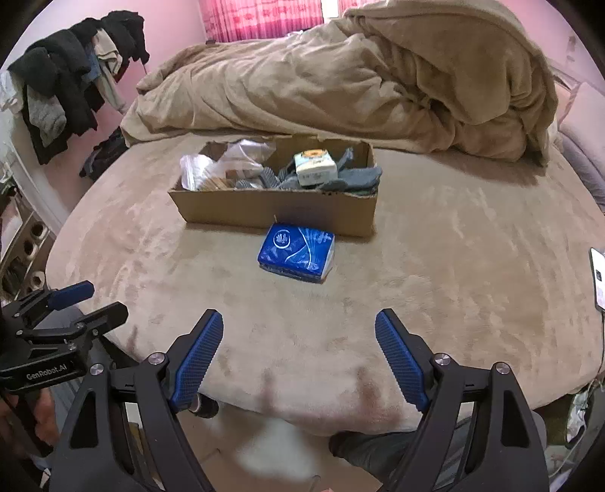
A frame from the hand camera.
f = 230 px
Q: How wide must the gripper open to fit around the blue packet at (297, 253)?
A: The physical width of the blue packet at (297, 253) comes out to 0.077 m.
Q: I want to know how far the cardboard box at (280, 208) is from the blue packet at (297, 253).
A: The straight-line distance between the cardboard box at (280, 208) and the blue packet at (297, 253) is 0.053 m.
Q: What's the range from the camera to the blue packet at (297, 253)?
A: The blue packet at (297, 253) has a depth from the camera of 0.248 m.
